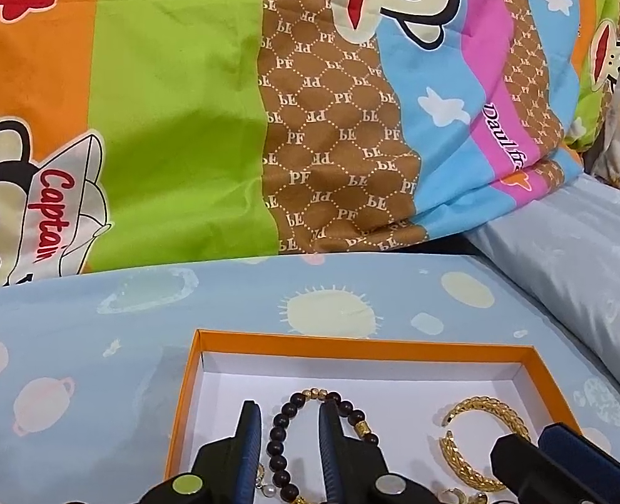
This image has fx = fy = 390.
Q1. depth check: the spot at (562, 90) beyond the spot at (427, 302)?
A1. yes

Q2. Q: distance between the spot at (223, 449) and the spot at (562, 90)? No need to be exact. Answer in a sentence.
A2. Between the spot at (223, 449) and the spot at (562, 90), the distance is 73 cm.

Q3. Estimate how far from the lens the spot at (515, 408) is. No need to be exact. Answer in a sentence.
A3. The spot at (515, 408) lies at roughly 20 cm from the camera.

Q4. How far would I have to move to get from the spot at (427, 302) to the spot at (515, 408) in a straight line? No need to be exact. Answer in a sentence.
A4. A string stretched from the spot at (427, 302) to the spot at (515, 408) would measure 11 cm.

